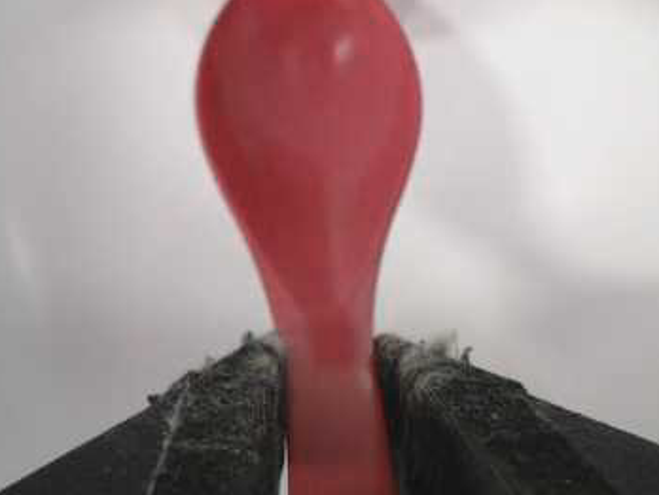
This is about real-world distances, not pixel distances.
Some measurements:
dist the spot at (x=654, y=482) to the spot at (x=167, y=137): 0.166 meters.
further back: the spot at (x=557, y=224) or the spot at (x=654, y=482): The spot at (x=557, y=224).
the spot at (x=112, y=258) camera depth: 0.243 meters.
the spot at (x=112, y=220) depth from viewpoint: 0.243 meters.
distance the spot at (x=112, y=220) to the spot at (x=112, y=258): 0.008 meters.
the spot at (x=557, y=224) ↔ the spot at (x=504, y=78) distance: 0.030 meters.
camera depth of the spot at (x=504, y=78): 0.242 meters.
